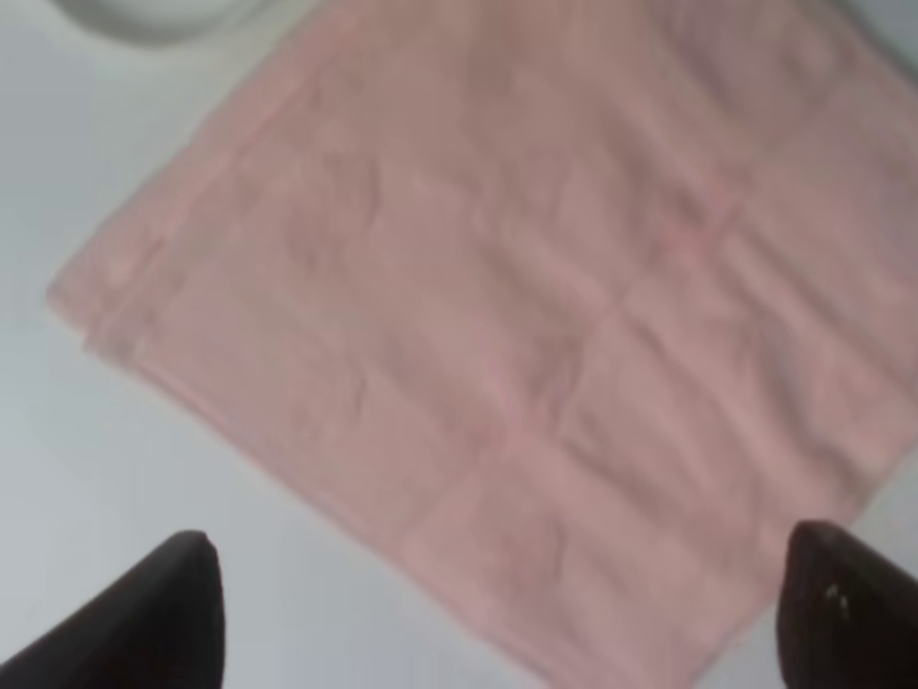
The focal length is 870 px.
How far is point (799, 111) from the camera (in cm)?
28.0
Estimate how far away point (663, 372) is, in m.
0.29
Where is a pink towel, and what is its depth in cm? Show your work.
Pixel: (540, 280)
Opposite edges: (283, 48), (878, 484)
Size in the image = sqrt((878 - 283)**2 + (484 - 48)**2) = 738 px
Real size ~ 24.2 cm
Depth = focal length * real size / size in the image = 870 * 24.2 / 738 = 28.5 cm
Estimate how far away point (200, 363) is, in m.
0.28
